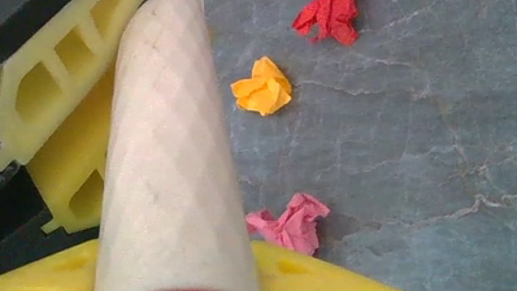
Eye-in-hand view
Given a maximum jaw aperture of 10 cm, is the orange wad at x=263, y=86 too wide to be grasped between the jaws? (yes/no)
No.

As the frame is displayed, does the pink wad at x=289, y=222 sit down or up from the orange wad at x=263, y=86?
Down.

